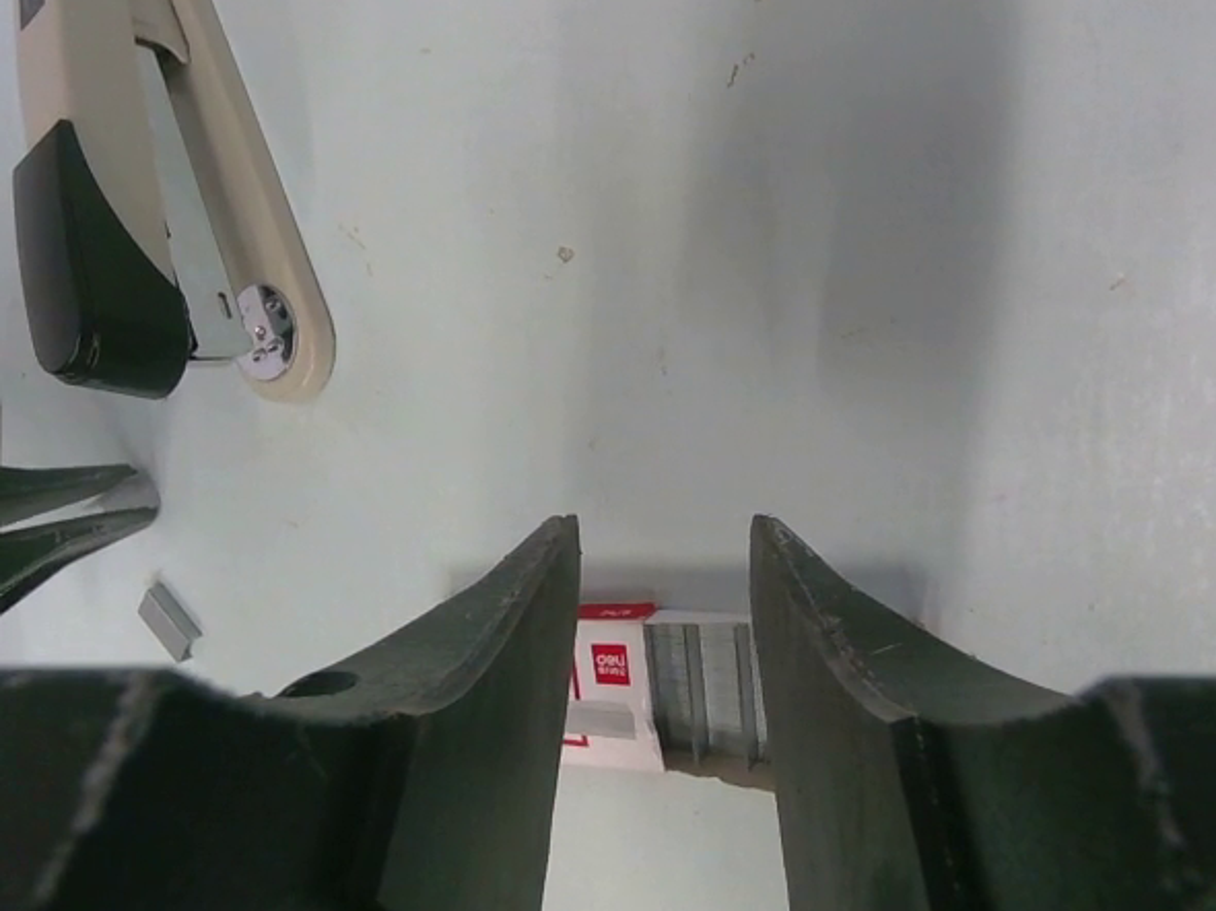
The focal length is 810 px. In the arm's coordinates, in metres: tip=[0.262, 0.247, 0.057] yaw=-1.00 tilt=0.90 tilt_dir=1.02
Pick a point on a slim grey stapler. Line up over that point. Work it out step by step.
Slim grey stapler: at (161, 254)
Going straight down, the gripper lands at: (744, 504)
Gap right in the image ≈ -0.139 m
Gap up in the image ≈ 0.059 m
Image right, in the arm's axes = (cos(yaw), sin(yaw)) = (cos(-1.00), sin(-1.00)) = (0.540, -0.841)
Image up, in the arm's axes = (-sin(yaw), cos(yaw)) = (0.841, 0.540)
Move = gap right · image right + gap up · image up = -0.139 · (0.540, -0.841) + 0.059 · (0.841, 0.540) = (-0.025, 0.149) m
New position = tip + move = (0.262, 0.247) + (-0.025, 0.149) = (0.237, 0.396) m
Distance to move = √((-0.025)² + 0.149²) = 0.151 m
Lined up already (within 0.02 m)? 0.151 ≥ 0.02, so no
